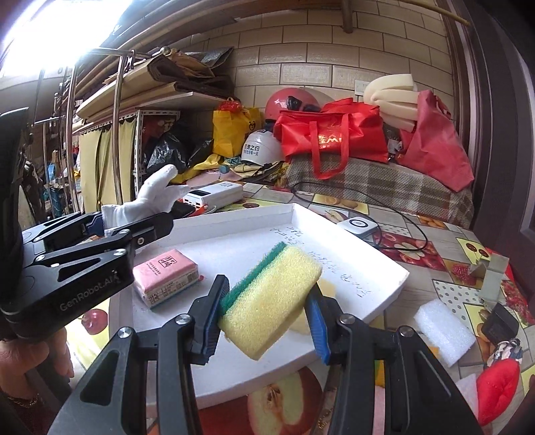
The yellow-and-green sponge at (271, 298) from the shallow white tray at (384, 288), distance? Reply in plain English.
As the crow flies, the yellow-and-green sponge at (271, 298) to the shallow white tray at (384, 288) is 20.0 cm.
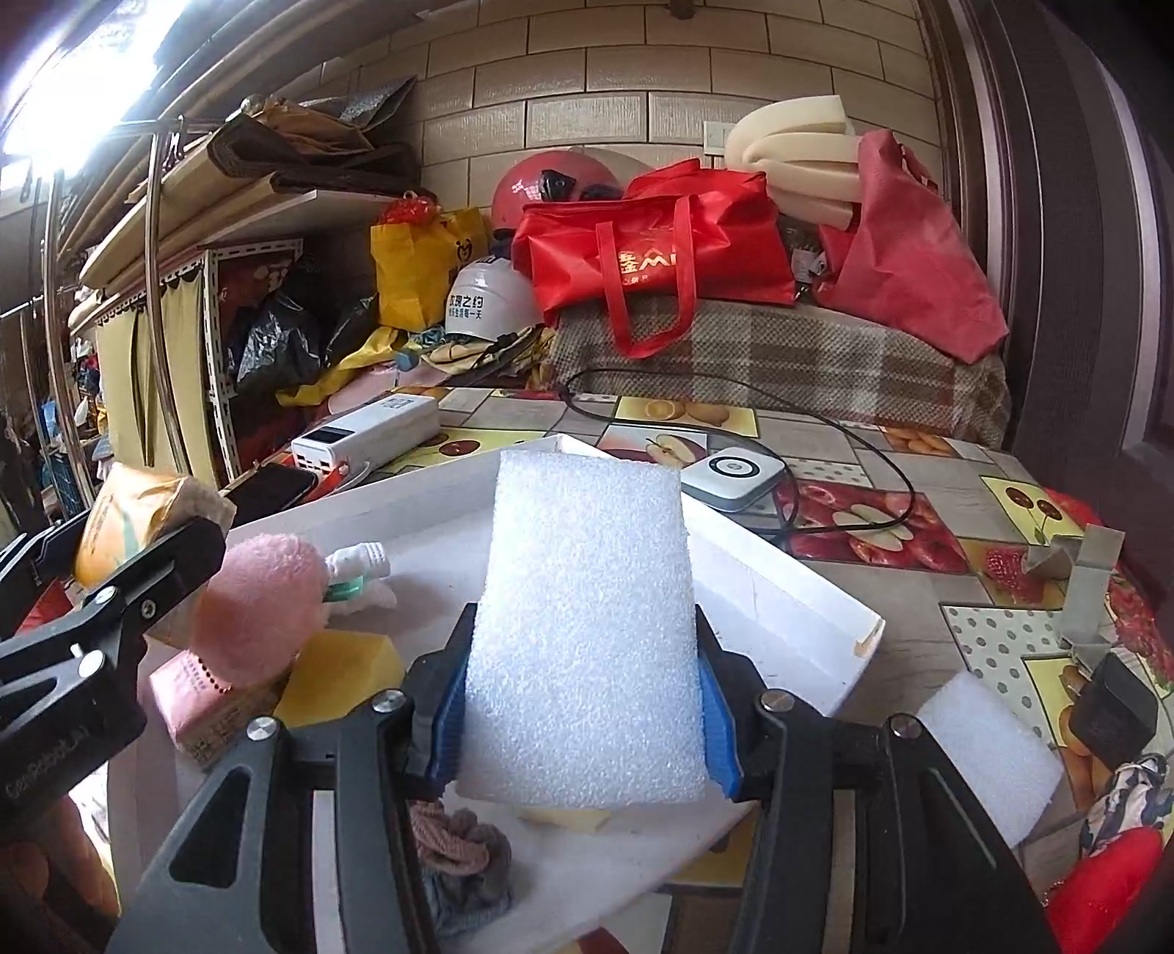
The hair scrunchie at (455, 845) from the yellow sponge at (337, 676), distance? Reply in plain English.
As the crow flies, the hair scrunchie at (455, 845) to the yellow sponge at (337, 676) is 8.1 cm.
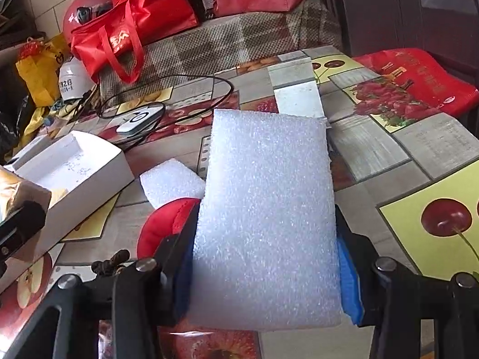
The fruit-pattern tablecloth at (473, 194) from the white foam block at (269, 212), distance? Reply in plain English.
As the crow flies, the fruit-pattern tablecloth at (473, 194) to the white foam block at (269, 212) is 17.5 cm.
